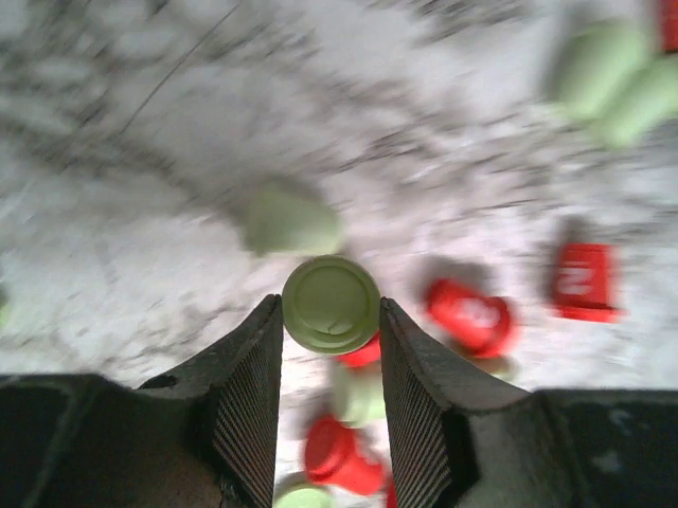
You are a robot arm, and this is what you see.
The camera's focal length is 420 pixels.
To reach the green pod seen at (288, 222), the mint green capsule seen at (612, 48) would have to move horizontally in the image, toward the left.
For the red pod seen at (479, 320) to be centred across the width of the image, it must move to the left.
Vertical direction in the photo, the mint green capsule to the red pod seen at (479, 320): down.
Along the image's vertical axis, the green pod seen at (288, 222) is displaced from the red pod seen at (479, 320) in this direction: up.
